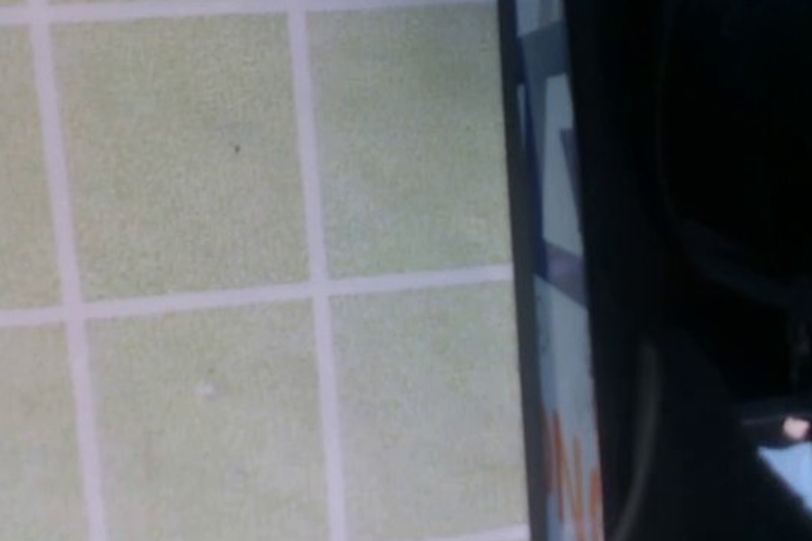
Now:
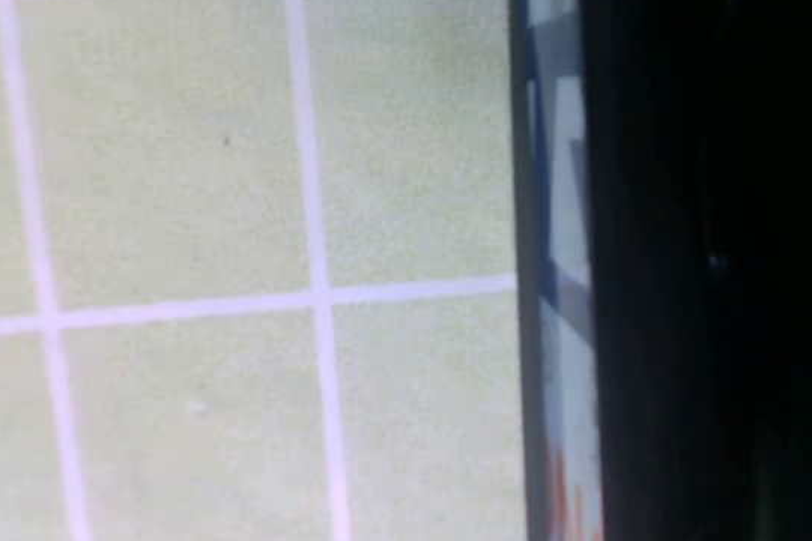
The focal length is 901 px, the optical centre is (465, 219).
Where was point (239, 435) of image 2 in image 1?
[245, 415]
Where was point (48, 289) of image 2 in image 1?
[74, 282]
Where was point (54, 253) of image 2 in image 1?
[80, 250]
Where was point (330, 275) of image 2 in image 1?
[328, 268]
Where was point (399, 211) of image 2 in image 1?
[389, 210]
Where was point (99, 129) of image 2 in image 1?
[123, 139]
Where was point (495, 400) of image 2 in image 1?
[476, 381]
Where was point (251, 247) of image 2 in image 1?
[258, 243]
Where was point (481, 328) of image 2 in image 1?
[463, 316]
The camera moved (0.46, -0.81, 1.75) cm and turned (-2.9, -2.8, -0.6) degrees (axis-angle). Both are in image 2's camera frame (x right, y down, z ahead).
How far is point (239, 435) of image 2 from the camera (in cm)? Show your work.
Match in image 1: (245, 415)
Lens distortion: small
Without the rotation = (245, 415) rotated by (2.9, 2.8, 0.6) degrees = (291, 364)
Parallax in y = 364 - 435 = -71 px
Pixels from centre = 364 - 219 = 145 px
Depth = (focal length * move down - pixels from centre * move ahead) / parallax = (901 * (-0.81) - 145 * 1.75) / (-71) = (-729.81 - 253.75) / (-71) = -983.56 / (-71) = 13.9 cm
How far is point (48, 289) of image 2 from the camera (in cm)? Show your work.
Match in image 1: (74, 282)
Lens distortion: small
Without the rotation = (74, 282) rotated by (2.9, 2.8, 0.6) degrees = (126, 232)
Parallax in x = 126 - 48 = 78 px
Pixels from centre = 126 - 465 = -339 px
Depth = (focal length * move right - pixels from centre * move ahead) / parallax = (901 * 0.46 - (-339) * 1.75) / 78 = (414.46 - (-593.25)) / 78 = 1007.71 / 78 = 12.9 cm
